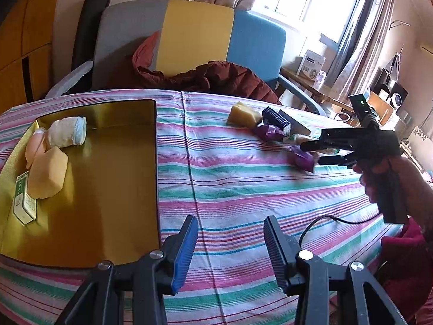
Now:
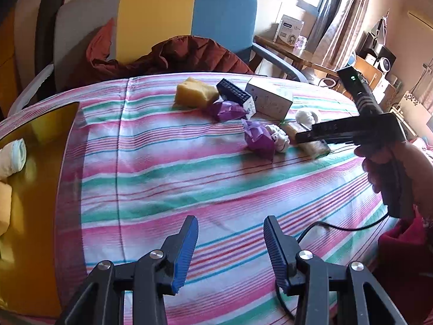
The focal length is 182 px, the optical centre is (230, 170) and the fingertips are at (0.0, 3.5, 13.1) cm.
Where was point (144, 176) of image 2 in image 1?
[213, 170]
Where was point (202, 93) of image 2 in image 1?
[252, 116]
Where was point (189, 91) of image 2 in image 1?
[242, 112]
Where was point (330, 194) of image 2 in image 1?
[344, 202]
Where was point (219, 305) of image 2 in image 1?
[261, 269]
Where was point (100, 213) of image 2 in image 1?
[176, 192]
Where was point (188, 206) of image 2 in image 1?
[250, 195]
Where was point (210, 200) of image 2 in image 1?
[264, 193]
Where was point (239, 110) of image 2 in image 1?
[281, 133]
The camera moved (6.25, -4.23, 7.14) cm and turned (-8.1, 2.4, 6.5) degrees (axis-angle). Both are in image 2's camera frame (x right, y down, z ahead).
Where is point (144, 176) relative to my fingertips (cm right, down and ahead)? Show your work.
Match in image 1: (213, 170)
Lens distortion: too large to triangulate
Depth: about 19.8 cm
Right of the camera: about -10.1 cm
Down from the camera: about 0.6 cm
From the fingertips = (right, down, depth) - fingertips = (-10.1, 0.6, 19.8) - (0.0, 3.5, 13.1) = (-10.1, -2.9, 6.7) cm
Between the fingers? no
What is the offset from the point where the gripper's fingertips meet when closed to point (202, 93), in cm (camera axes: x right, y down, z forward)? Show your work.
Match in image 1: (252, 116)
Lens distortion: too large to triangulate
Depth: about 28.4 cm
Right of the camera: about -4.8 cm
Down from the camera: about -13.1 cm
From the fingertips = (right, down, depth) - fingertips = (-4.8, -13.1, 28.4) - (0.0, 3.5, 13.1) = (-4.8, -16.6, 15.3) cm
Between the fingers? no
